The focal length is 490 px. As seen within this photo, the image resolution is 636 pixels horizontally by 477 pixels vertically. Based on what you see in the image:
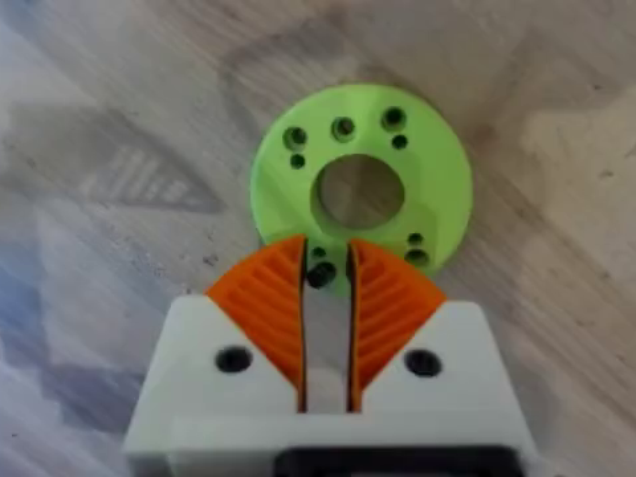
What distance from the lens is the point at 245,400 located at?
123 mm

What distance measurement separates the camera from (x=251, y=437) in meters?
0.110

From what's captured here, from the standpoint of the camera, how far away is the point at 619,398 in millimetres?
227

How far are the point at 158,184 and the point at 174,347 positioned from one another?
0.352ft

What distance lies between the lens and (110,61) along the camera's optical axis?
0.694 ft

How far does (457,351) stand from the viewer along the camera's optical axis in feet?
0.456

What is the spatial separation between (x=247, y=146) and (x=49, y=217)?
4.35 inches

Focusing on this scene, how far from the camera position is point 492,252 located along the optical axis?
214 millimetres

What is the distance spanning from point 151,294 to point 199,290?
26 millimetres

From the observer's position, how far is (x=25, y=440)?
0.293 metres

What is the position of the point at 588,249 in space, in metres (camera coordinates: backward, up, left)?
(-0.207, -0.005, -0.116)

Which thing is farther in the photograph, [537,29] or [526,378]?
[526,378]

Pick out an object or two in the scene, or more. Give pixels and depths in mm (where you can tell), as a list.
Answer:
- screw [319,276]
- lime green disc [361,184]: 200 mm

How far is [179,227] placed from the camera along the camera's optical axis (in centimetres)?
23.2

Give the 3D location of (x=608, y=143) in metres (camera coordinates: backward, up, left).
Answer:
(-0.193, 0.038, -0.116)

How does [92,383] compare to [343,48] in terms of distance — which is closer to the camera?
[343,48]

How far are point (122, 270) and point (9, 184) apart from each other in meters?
0.069

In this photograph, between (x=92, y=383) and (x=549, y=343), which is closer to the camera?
(x=549, y=343)
